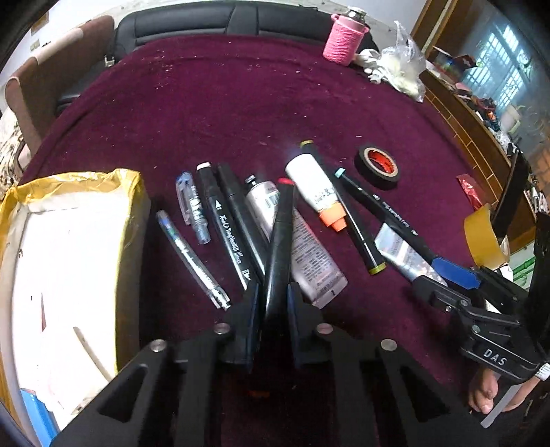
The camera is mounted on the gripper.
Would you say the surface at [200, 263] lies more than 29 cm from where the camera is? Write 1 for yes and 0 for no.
0
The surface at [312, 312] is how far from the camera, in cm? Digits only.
8.9
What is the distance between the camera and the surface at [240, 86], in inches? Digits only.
9.8
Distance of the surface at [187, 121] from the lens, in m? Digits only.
0.199
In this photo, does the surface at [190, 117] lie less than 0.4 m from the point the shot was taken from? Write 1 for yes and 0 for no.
1
